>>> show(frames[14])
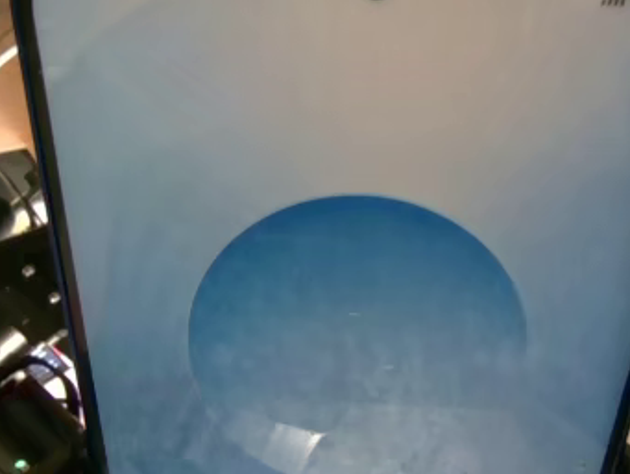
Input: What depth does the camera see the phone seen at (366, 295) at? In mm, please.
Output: 76 mm
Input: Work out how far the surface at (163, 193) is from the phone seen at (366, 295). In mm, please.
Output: 28 mm
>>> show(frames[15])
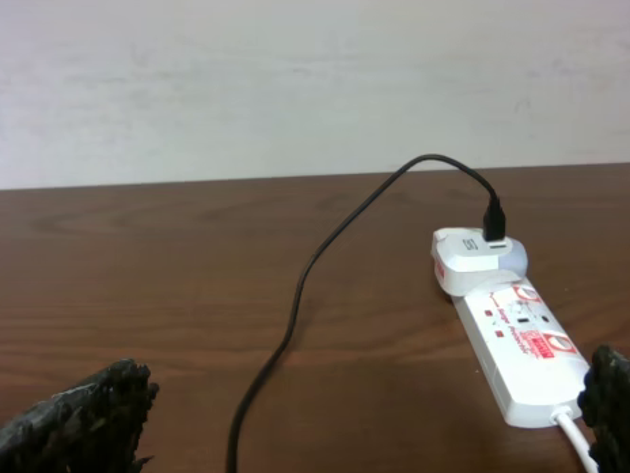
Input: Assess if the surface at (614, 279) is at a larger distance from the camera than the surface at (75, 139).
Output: No
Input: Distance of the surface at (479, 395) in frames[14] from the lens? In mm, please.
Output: 80 mm
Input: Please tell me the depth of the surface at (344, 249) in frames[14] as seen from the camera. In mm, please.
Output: 75 mm
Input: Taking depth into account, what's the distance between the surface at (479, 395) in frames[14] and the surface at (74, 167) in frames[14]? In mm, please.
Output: 60 mm
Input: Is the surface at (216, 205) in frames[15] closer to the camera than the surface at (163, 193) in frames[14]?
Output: No
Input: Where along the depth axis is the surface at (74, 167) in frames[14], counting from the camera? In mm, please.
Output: 74 mm
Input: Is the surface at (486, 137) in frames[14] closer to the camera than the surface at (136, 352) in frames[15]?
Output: Yes
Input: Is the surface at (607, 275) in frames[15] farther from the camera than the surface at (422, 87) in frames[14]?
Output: Yes
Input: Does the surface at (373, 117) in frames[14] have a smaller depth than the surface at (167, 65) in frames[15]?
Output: Yes
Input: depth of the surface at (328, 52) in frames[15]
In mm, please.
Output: 540 mm
